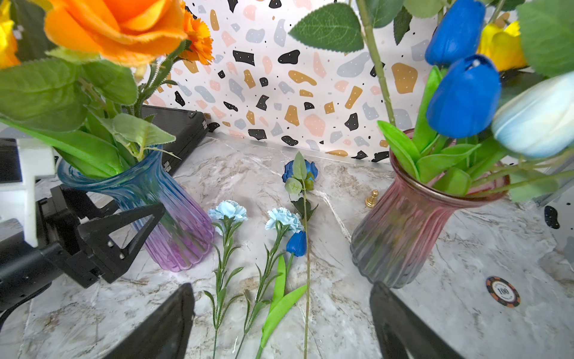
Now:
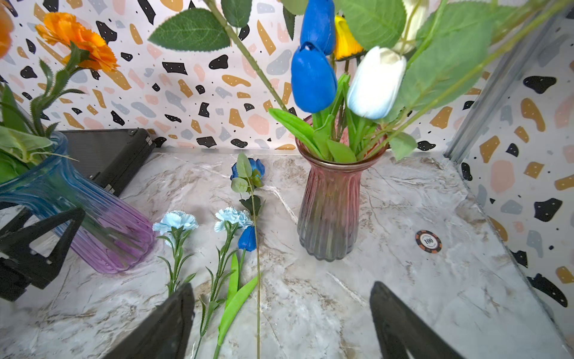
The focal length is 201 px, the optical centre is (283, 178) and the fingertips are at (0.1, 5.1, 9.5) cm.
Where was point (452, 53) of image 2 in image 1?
out of view
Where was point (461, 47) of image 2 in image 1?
out of view
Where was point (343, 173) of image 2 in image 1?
[442, 204]
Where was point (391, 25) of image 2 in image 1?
out of view
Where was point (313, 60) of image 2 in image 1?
[486, 79]
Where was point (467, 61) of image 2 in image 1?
out of view
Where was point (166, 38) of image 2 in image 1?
[307, 33]
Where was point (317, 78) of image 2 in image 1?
[482, 100]
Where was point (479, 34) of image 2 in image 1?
out of view
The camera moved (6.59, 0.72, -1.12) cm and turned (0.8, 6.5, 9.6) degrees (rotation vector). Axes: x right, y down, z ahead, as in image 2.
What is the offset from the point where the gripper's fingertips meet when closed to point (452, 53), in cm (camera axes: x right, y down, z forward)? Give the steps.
Match in image 1: out of view, so can't triangulate
Estimated depth ≈ 12.7 cm
Right of the camera ≈ 10.8 cm
Down from the camera ≈ -7.4 cm
Offset = (right, down, depth) − fingertips = (10.8, -7.4, 12.7) − (0.1, 5.1, 9.5) = (10.7, -12.5, 3.2) cm
Would closing now pinch that exact spot? no
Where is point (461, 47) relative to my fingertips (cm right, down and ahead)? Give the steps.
Match in image 1: out of view, so can't triangulate
Estimated depth ≈ 12.6 cm
Right of the camera ≈ 11.3 cm
Down from the camera ≈ -7.7 cm
Offset = (right, down, depth) − fingertips = (11.3, -7.7, 12.6) − (0.1, 5.1, 9.5) = (11.2, -12.8, 3.1) cm
Would closing now pinch that exact spot? no
